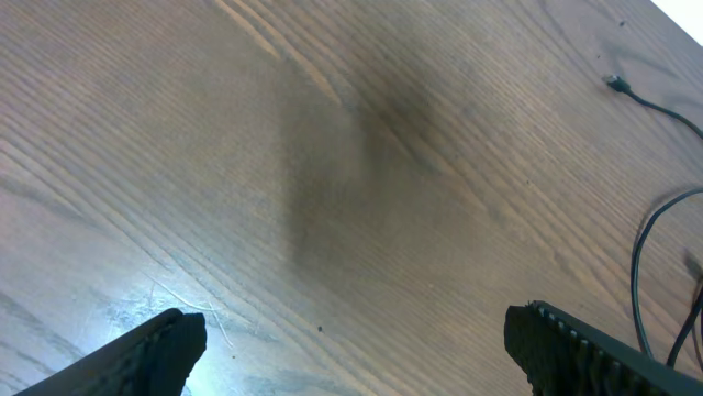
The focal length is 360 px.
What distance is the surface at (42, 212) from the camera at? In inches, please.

Maybe 9.2 inches.

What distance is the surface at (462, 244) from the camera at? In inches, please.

Maybe 12.2 inches.

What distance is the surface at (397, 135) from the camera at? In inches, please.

Maybe 12.1 inches.

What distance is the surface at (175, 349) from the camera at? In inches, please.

Maybe 3.4 inches.

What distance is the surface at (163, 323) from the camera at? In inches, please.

Maybe 3.2 inches.

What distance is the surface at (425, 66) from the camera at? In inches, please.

Maybe 12.8 inches.

